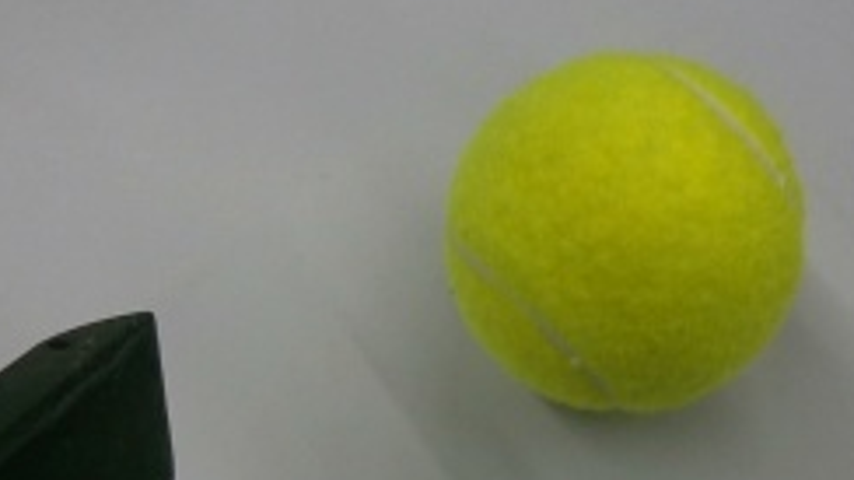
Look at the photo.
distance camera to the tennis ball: 114 millimeters
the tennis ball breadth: 60 millimeters
